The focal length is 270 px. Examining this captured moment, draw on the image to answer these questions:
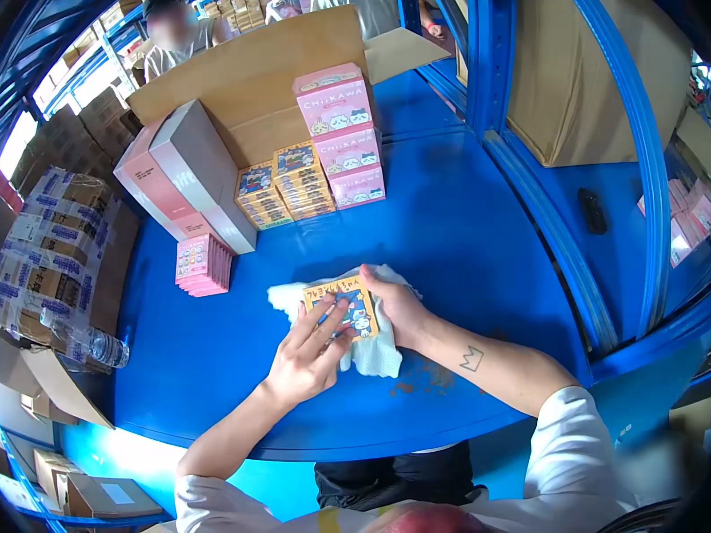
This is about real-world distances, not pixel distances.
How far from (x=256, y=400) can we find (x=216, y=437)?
87 millimetres

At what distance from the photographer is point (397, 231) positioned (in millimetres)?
452

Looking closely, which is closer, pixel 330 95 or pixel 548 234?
pixel 330 95

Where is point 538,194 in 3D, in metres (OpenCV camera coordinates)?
(0.369, -0.139, 0.444)

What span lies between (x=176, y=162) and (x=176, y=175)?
0.075ft

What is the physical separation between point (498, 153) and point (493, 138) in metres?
0.06

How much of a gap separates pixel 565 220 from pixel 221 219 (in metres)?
0.62

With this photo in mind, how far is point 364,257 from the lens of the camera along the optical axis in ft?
1.45

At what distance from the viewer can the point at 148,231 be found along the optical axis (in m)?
0.59

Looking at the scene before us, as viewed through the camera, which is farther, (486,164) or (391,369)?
(486,164)

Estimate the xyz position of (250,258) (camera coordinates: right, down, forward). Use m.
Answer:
(-0.198, -0.013, 0.488)

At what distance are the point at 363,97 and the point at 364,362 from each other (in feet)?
1.15

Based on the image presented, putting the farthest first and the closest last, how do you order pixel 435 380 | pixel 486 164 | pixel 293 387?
pixel 486 164
pixel 435 380
pixel 293 387

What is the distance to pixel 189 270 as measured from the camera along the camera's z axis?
397 millimetres

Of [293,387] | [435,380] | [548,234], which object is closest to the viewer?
[293,387]

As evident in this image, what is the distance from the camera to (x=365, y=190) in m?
0.47

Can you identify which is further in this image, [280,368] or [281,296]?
[281,296]

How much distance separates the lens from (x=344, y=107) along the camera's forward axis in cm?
32.0

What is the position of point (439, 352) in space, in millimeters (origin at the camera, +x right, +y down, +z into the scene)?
(104, 108, 316)

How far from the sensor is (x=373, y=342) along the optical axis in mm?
350

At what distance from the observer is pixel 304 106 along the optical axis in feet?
1.01

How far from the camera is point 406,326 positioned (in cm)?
32.7

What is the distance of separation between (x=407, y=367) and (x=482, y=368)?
0.10m
